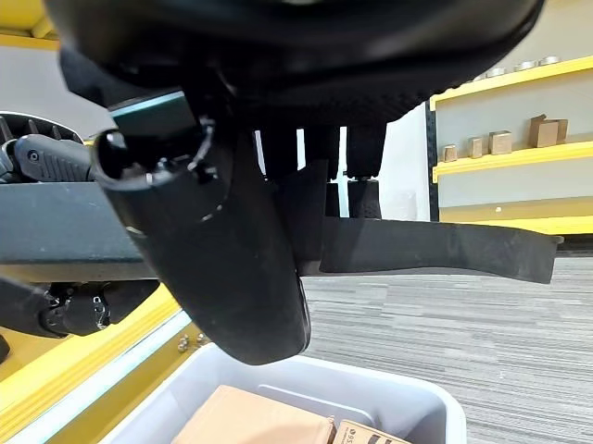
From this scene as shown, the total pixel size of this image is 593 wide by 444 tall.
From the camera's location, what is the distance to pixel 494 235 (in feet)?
0.391

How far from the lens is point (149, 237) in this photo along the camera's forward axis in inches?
2.35

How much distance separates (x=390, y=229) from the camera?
105mm

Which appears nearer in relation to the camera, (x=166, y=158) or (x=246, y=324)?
(x=166, y=158)

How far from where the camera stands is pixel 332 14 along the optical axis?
1.71 inches

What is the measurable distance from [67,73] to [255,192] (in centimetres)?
4.2

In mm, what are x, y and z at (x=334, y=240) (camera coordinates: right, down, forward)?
(14, 4, 100)

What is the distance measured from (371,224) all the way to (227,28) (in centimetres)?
7.7

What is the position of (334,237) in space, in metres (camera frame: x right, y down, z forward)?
(0.014, 0.002, 0.100)

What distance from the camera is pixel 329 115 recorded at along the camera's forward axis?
7.1 cm

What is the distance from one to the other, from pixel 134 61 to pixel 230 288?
5.3 centimetres

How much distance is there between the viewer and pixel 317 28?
44 millimetres

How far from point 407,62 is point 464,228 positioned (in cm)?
8.3

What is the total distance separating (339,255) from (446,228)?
0.045 meters

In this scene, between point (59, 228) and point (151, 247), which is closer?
point (151, 247)

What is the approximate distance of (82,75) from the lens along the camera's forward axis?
5.1cm

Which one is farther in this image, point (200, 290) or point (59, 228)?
point (59, 228)

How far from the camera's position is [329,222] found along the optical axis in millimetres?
100

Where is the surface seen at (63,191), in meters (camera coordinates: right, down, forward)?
(-0.089, -0.015, 0.107)

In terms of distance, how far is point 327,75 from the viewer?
0.171 feet
